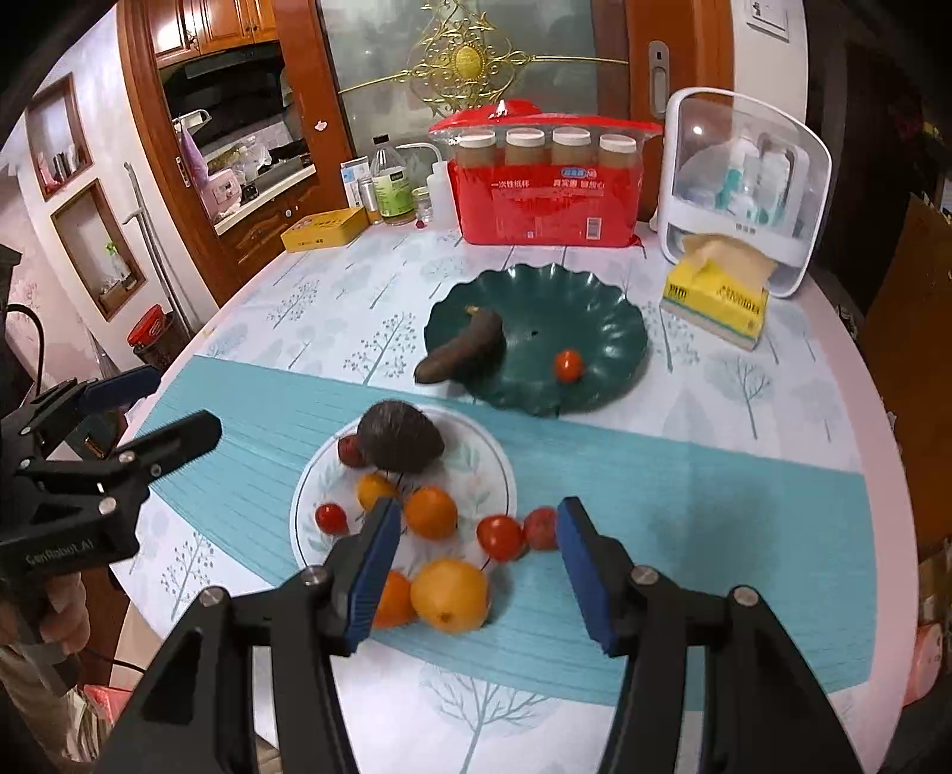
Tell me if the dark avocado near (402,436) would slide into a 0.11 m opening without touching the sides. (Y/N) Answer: Y
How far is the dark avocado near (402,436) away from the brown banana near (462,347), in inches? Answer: Going straight from the dark avocado near (402,436) to the brown banana near (462,347) covers 4.1 in.
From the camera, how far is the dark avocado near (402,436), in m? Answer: Relative to the camera, the dark avocado near (402,436) sits at a depth of 0.280 m.
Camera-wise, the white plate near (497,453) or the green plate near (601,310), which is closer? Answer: Comparing the white plate near (497,453) and the green plate near (601,310), the smaller distance from the camera belongs to the white plate.
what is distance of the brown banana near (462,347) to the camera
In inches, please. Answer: The camera sees the brown banana near (462,347) at a depth of 13.1 in.
